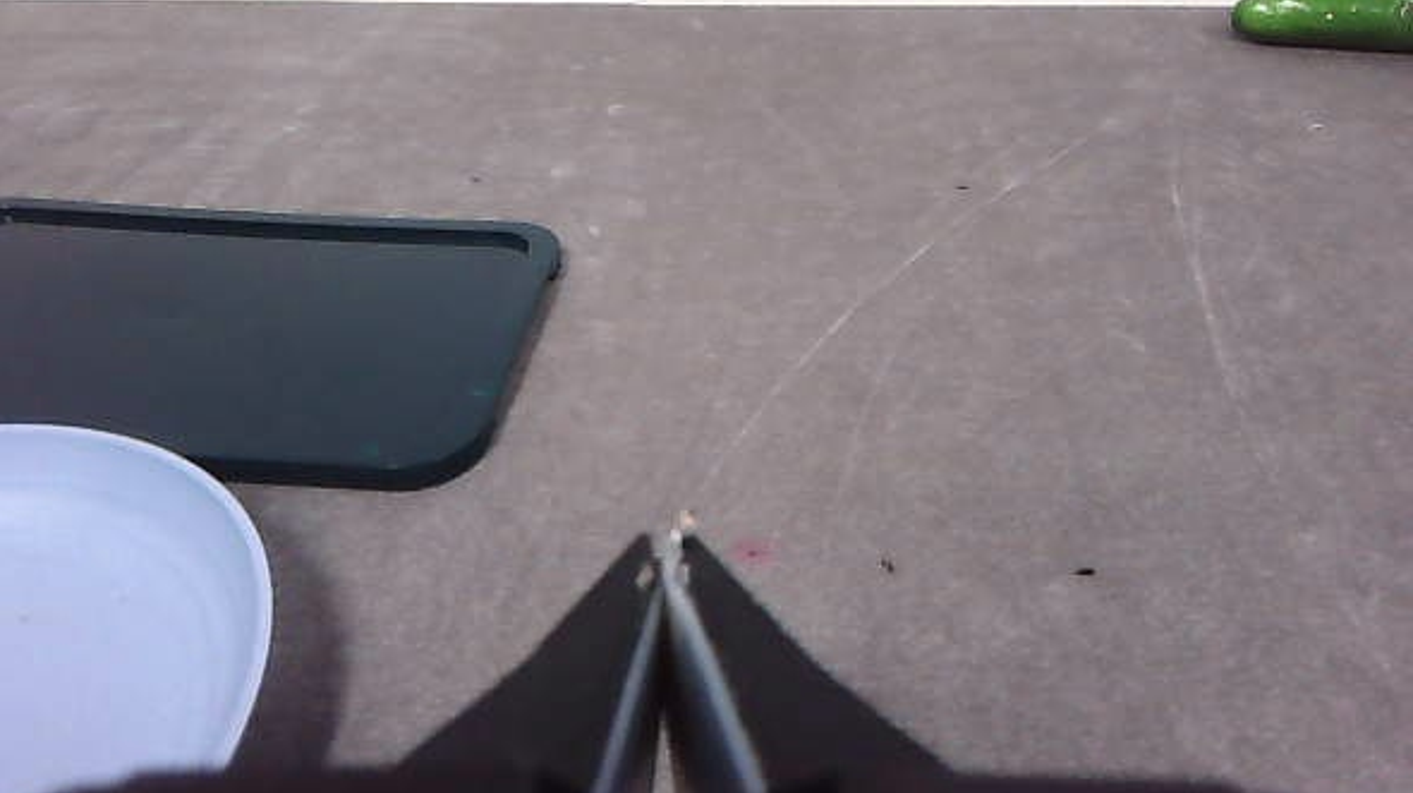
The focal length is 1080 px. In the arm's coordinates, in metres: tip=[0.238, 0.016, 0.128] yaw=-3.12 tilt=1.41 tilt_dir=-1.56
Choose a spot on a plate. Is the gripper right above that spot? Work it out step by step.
Plate: at (49, 595)
Going straight down, the gripper lands: below the picture
Offset right in the picture ≈ -0.162 m
Offset up in the picture ≈ 0.128 m
Picture right, in the arm's axes = (cos(yaw), sin(yaw)) = (cos(-3.12), sin(-3.12)) = (-1.000, -0.022)
Picture up, in the arm's axes = (-sin(yaw), cos(yaw)) = (0.022, -1.000)
Move = offset right * picture right + offset up * picture up = -0.162 * (-1.000, -0.022) + 0.128 * (0.022, -1.000) = (0.165, -0.124) m
Goal = tip + move = (0.238, 0.016) + (0.165, -0.124) = (0.403, -0.108) m
Distance to move = sqrt(0.165^2 + (-0.124)^2) = 0.206 m
Lined up (within 0.02 m)? 0.206 >= 0.02, so no
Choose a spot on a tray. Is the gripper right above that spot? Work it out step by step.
Tray: at (216, 334)
Going straight down, the gripper lands: below the picture
Offset right in the picture ≈ -0.158 m
Offset up in the picture ≈ 0.247 m
Picture right, in the arm's axes = (cos(yaw), sin(yaw)) = (cos(-3.12), sin(-3.12)) = (-1.000, -0.022)
Picture up, in the arm's axes = (-sin(yaw), cos(yaw)) = (0.022, -1.000)
Move = offset right * picture right + offset up * picture up = -0.158 * (-1.000, -0.022) + 0.247 * (0.022, -1.000) = (0.163, -0.244) m
Goal = tip + move = (0.238, 0.016) + (0.163, -0.244) = (0.401, -0.228) m
Distance to move = sqrt(0.163^2 + (-0.244)^2) = 0.293 m
Lined up (within 0.02 m)? 0.293 >= 0.02, so no
